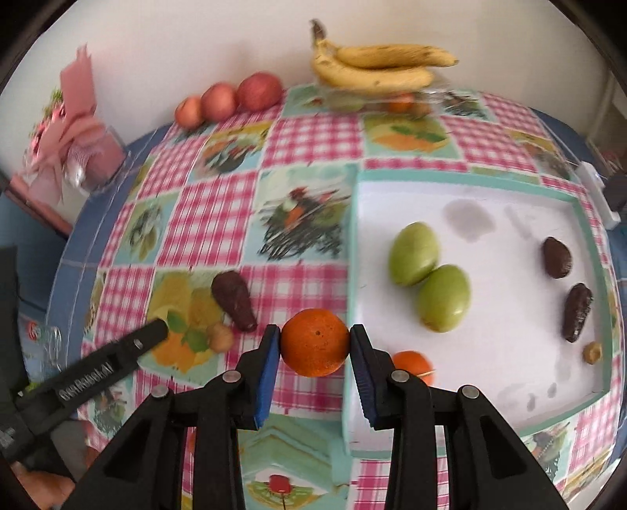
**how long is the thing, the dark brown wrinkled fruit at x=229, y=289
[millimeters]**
about 50 mm

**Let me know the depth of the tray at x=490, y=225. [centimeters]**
about 18 cm

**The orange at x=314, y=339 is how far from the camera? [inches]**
about 4 in

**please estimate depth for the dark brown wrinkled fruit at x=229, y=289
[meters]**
about 0.18 m

